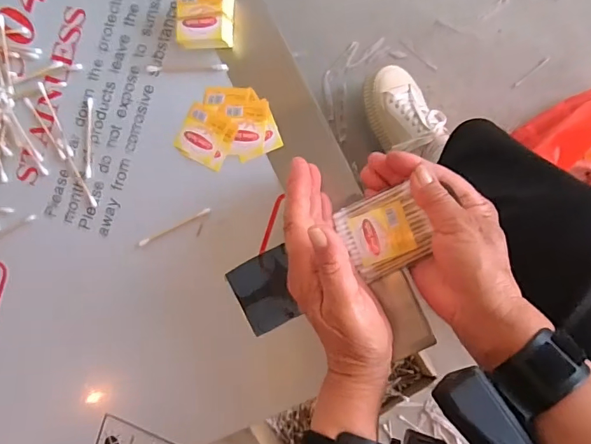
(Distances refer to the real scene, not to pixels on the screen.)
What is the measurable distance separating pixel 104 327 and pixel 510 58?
751mm

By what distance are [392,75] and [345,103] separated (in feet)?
0.373

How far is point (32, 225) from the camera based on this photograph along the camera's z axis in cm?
40.5

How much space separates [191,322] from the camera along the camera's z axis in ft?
1.257

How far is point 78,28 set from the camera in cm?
40.9

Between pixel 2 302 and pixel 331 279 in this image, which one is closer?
pixel 331 279

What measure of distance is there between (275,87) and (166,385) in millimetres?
273

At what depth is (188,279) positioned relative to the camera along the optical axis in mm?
382

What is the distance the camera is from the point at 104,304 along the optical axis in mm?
396

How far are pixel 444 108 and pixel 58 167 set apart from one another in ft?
2.074

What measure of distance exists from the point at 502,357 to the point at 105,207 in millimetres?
341

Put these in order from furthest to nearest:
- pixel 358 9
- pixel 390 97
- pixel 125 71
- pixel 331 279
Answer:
pixel 358 9 → pixel 390 97 → pixel 125 71 → pixel 331 279

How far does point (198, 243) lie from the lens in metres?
0.380

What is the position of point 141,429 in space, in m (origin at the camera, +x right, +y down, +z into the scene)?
(-0.135, 0.181, 0.387)

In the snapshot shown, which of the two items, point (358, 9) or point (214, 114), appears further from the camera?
point (358, 9)

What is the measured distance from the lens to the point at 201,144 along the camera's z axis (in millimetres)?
383

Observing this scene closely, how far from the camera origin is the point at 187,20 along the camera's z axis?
364 millimetres

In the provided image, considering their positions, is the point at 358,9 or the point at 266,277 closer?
the point at 266,277

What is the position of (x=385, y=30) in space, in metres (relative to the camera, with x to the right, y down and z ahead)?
(0.165, -0.351, 0.811)

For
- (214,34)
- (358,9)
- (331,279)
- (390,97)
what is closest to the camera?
(331,279)

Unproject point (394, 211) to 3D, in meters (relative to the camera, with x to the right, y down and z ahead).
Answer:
(0.076, -0.008, 0.336)

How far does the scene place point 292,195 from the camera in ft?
1.024

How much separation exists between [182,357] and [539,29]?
78.0 cm
